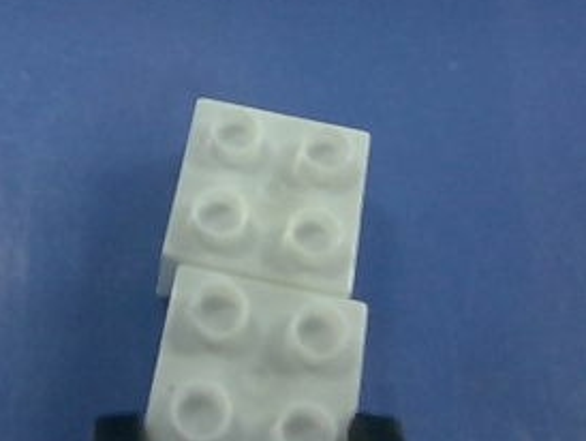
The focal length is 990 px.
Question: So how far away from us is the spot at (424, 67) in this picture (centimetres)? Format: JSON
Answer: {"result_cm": 21.5}

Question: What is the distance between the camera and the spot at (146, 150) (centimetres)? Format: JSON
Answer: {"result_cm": 19.5}

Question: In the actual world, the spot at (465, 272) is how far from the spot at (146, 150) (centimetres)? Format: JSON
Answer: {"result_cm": 6.5}

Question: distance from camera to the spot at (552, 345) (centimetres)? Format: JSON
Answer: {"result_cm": 19.1}

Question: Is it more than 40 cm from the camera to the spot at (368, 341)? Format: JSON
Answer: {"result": false}

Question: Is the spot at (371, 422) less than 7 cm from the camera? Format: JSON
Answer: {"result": false}

